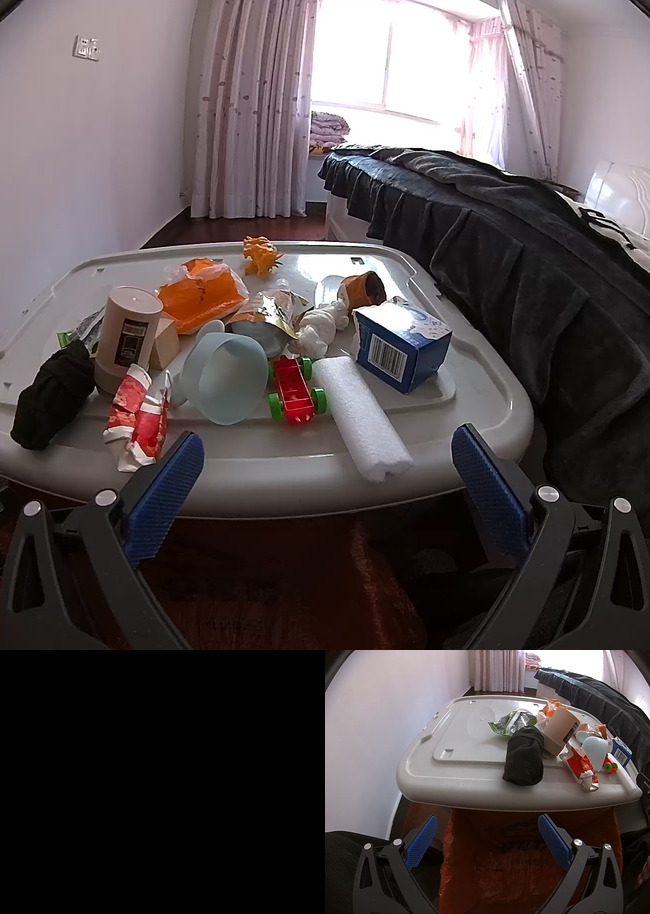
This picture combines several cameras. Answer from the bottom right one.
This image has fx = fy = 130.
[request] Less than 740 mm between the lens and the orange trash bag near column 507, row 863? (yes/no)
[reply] yes
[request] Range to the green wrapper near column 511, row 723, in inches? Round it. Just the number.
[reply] 9
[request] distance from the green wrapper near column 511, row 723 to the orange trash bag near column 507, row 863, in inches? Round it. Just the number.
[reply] 17
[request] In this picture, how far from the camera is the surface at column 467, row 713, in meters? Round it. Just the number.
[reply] 0.32
